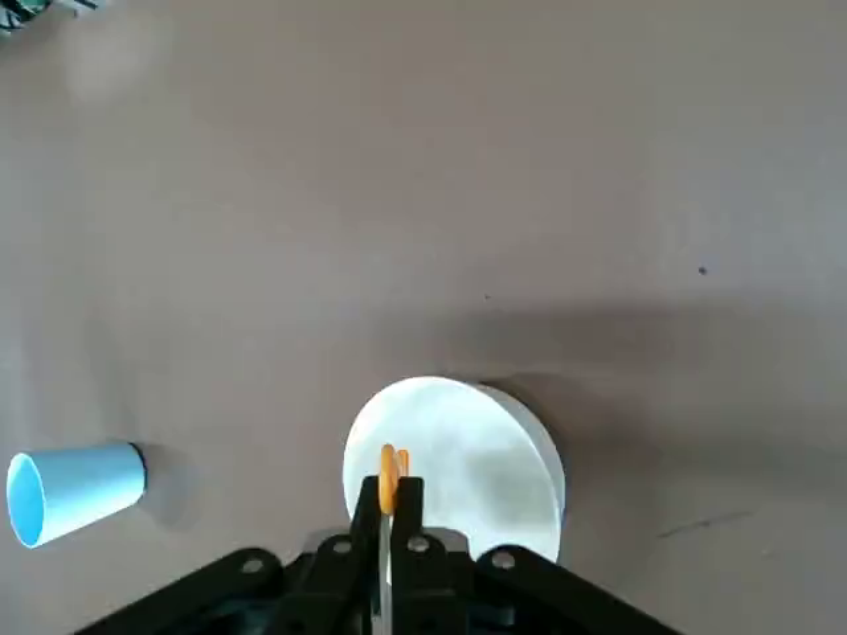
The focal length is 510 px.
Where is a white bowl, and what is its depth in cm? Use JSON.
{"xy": [486, 462], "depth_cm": 24.5}
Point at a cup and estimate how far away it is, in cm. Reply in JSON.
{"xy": [60, 490], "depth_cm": 39.9}
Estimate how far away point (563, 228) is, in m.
0.251
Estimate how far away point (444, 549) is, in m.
0.107
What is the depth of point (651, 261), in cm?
23.1
